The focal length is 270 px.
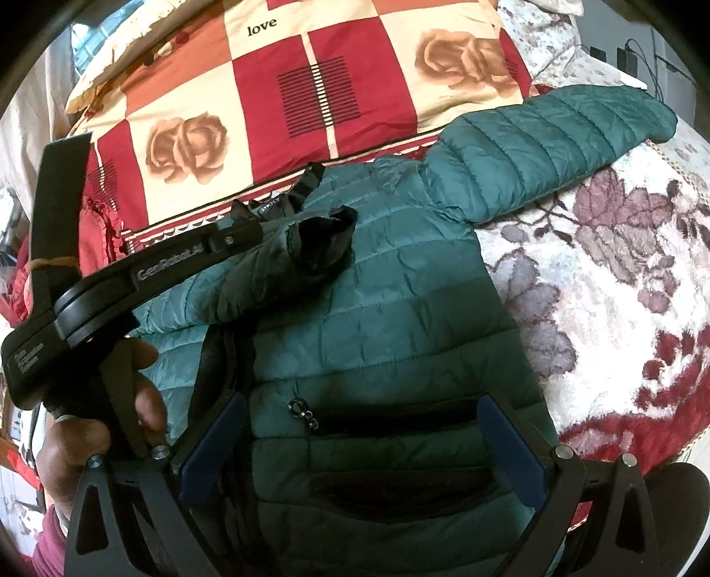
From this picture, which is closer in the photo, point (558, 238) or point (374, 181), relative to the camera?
point (558, 238)

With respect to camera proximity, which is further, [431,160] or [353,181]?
[353,181]

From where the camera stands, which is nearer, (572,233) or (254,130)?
(572,233)

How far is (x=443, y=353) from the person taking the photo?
170 mm

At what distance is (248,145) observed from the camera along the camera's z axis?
0.38m

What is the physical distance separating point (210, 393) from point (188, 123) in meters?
0.49

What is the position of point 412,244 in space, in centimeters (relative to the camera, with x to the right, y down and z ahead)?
(4.7, -6.0, 22.6)

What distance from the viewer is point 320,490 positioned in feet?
0.49

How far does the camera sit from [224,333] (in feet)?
0.80

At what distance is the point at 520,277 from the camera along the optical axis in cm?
21.2

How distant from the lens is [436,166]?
237 millimetres

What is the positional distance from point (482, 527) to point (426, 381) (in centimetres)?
10.1

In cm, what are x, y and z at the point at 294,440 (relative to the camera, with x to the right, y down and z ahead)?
(-4.3, 8.6, 17.2)

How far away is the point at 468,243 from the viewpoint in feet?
0.70

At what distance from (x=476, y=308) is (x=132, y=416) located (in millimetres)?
215

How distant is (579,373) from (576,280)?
0.09 m

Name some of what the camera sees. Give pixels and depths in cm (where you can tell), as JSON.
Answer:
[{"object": "black cuff", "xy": [326, 242], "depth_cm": 24.1}, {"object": "teal quilted puffer jacket", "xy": [390, 311], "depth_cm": 19.9}, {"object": "floral bedspread", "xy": [621, 275]}]

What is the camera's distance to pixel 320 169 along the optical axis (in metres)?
0.38
